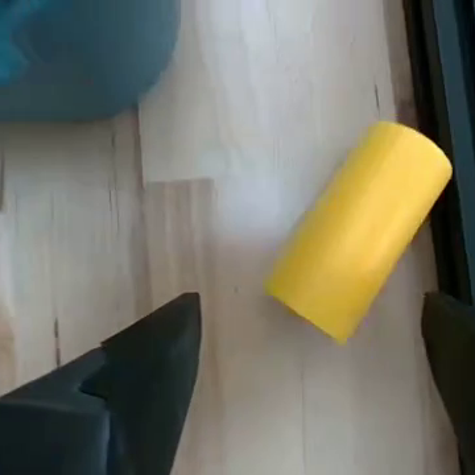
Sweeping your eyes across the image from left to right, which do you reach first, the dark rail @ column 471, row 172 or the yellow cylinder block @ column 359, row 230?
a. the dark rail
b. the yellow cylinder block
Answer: b
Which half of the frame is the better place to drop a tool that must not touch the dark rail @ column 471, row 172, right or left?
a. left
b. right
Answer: a
